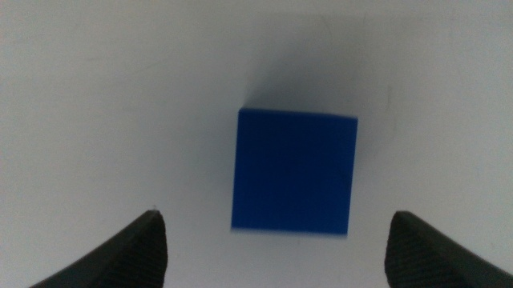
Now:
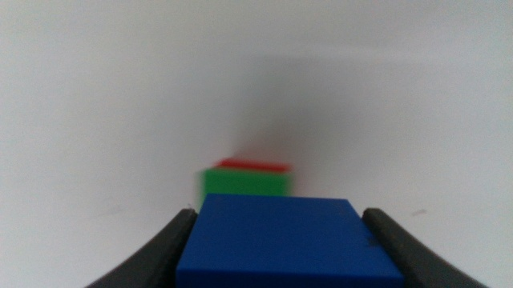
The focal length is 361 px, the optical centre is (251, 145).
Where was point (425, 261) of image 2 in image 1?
on the gripper
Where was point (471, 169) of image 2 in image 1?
[91, 226]
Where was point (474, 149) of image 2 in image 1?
[93, 197]
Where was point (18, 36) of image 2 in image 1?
out of view
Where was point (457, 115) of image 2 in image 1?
[64, 150]
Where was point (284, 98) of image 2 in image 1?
out of view
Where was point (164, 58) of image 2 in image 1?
out of view
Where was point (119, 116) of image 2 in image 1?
out of view
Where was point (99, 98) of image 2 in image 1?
out of view
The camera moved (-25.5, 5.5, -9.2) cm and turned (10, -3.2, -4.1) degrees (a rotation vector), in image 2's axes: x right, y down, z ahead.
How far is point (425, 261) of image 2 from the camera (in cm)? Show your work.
Match in image 1: it moves with the camera, so can't triangulate
Depth by eye: about 8.4 cm
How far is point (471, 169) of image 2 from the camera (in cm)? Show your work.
Match in image 1: (91, 226)
Lens distortion: small
With the camera's turn undone = (91, 226) rotated by (-10, 3.2, 4.1) degrees = (99, 281)
Shift in x = 99 - 471 = -372 px
Pixels from centre = 99 - 251 = -152 px
Depth = (focal length * move right - pixels from centre * move ahead) / shift = (361 * (-25.5) - (-152) * (-9.2)) / (-372) = (-9205.5 - 1398.4) / (-372) = -10603.9 / (-372) = 28.5 cm
